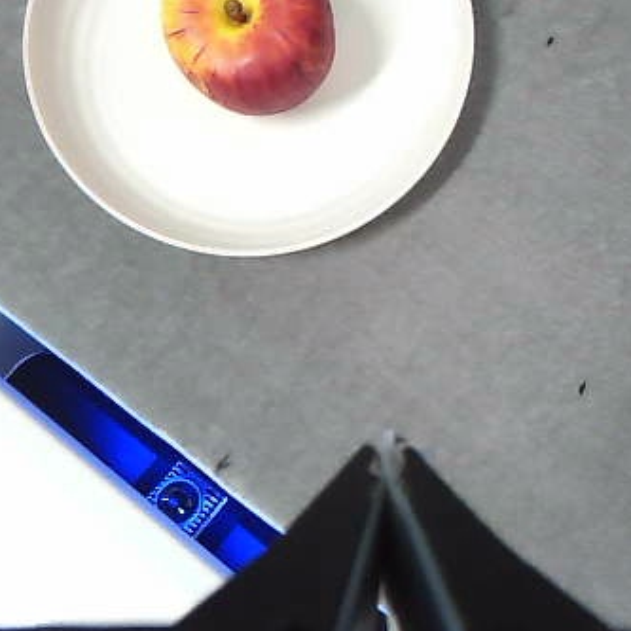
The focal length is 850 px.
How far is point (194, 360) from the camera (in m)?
0.380
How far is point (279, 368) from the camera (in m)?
0.381
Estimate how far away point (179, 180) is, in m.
0.387
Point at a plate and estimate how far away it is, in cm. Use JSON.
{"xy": [381, 129], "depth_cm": 39.0}
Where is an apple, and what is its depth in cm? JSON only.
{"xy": [247, 23], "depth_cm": 34.2}
